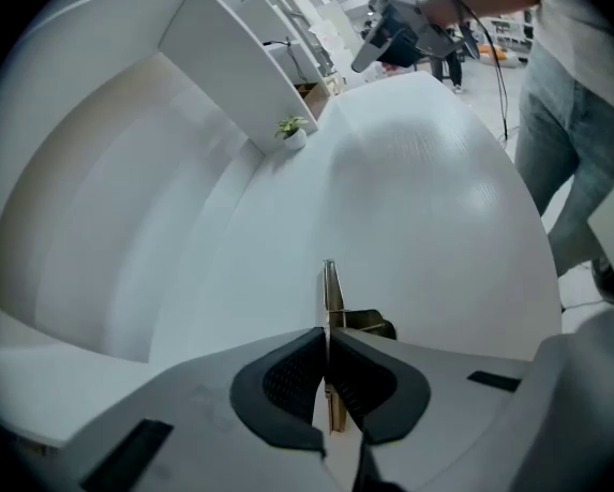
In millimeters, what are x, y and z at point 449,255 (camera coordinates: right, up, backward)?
(133, -9, -119)

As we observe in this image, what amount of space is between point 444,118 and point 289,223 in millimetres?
338

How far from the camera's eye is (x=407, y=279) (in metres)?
0.134

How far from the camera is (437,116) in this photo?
19.3 cm

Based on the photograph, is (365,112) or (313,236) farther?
(365,112)

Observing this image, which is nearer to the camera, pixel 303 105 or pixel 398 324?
pixel 398 324

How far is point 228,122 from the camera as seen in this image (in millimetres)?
512

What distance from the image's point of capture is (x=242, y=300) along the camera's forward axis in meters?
0.248

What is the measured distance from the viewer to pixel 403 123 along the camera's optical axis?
230 millimetres

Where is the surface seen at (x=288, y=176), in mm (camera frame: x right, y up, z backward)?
(-42, 155, -346)

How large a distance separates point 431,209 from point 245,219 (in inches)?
13.86

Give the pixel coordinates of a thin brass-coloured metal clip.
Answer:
(330, 294)

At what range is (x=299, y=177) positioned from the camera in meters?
0.321

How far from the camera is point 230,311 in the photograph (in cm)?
25.3

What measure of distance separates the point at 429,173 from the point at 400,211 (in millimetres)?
73

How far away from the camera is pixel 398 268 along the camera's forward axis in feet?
0.473

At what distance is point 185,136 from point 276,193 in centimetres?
39.8

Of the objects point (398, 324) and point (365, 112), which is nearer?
point (398, 324)
